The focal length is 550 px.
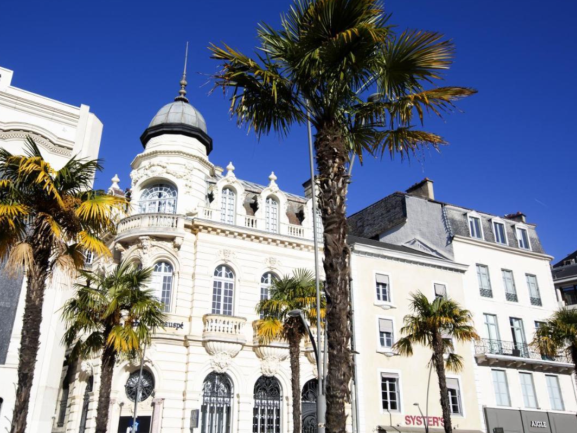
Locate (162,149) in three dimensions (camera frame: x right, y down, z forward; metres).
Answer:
(-6.34, -3.38, 27.38)

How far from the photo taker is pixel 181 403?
23.4 metres

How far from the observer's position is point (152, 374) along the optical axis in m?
23.5

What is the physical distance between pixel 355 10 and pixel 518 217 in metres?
32.7

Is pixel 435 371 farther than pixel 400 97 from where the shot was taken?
Yes

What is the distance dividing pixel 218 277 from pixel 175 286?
223cm

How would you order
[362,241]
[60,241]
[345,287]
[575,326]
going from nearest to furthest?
[345,287] < [60,241] < [575,326] < [362,241]

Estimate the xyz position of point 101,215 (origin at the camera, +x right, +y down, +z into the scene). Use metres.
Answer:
(-4.48, -0.02, 12.92)

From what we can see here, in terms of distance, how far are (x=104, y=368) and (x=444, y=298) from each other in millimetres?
19685

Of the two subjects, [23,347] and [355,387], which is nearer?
[23,347]

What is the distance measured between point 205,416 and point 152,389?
2.61 metres

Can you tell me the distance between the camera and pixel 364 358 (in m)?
27.5

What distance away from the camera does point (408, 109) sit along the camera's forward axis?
11654 mm

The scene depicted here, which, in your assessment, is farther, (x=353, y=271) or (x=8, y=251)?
(x=353, y=271)

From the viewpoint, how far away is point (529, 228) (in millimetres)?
38209

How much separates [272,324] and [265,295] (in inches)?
254

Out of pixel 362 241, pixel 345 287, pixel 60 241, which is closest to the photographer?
pixel 345 287

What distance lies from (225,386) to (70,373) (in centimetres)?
812

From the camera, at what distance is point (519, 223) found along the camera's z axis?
3749 centimetres

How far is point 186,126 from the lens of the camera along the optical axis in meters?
28.5

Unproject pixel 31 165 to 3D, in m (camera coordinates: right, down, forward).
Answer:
(-5.86, -1.16, 12.25)

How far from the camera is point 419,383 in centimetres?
2856

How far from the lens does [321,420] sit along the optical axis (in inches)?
495
